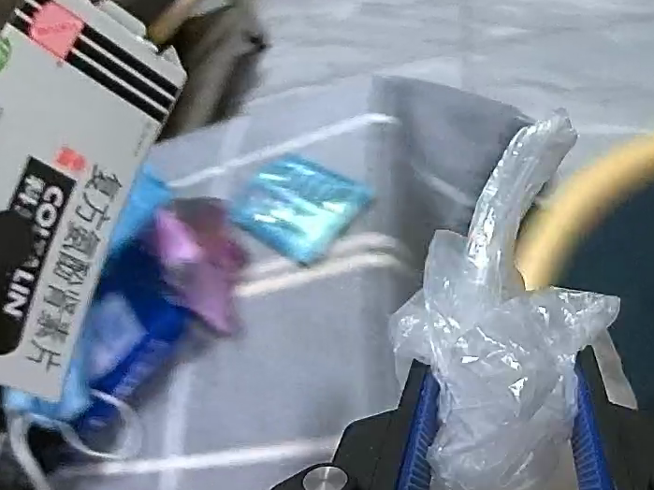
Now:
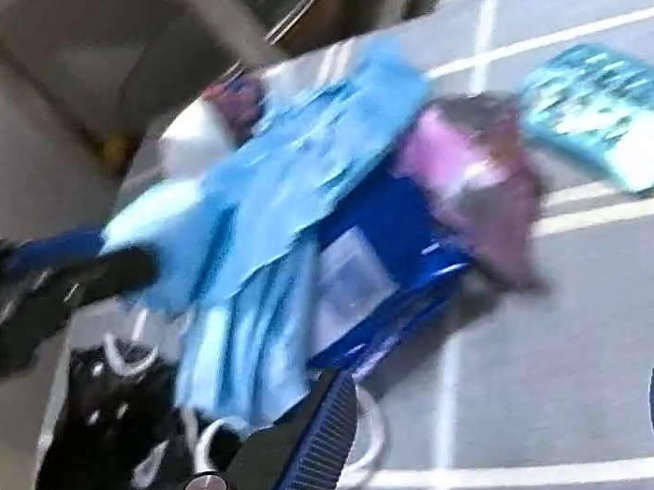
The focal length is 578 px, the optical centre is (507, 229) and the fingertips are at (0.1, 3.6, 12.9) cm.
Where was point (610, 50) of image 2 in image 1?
[302, 159]
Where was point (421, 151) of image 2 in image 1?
[158, 239]
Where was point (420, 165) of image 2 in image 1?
[157, 249]
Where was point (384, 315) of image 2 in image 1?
[138, 353]
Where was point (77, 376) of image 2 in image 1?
out of view
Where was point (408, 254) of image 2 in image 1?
[151, 311]
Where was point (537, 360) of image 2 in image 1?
[234, 382]
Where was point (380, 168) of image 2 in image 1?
[131, 250]
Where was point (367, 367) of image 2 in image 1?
[129, 390]
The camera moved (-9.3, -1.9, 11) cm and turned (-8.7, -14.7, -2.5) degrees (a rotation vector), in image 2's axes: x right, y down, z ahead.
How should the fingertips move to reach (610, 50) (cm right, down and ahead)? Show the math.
Same point in image 1: (302, 159)
Lens distortion: too large to triangulate
Depth by eye: about 30.5 cm
Right of the camera: about 5.7 cm
Down from the camera: about -9.9 cm
From the fingertips = (right, down, depth) - fingertips = (5.7, -9.9, 30.5) - (0.1, 3.6, 12.9) = (5.6, -13.5, 17.6) cm
Between the fingers? no
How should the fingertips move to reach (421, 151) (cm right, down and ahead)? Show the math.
Same point in image 1: (158, 239)
Lens distortion: too large to triangulate
Depth by eye: about 25.0 cm
Right of the camera = (x - centre x) * depth / focal length = (421 - 507) * 25.0 / 578 = -3.7 cm
Down from the camera = (y - centre y) * depth / focal length = (151 - 229) * 25.0 / 578 = -3.4 cm
From the fingertips = (right, down, depth) - fingertips = (-3.7, -3.4, 25.0) - (0.1, 3.6, 12.9) = (-3.8, -7.0, 12.1) cm
Between the fingers? no
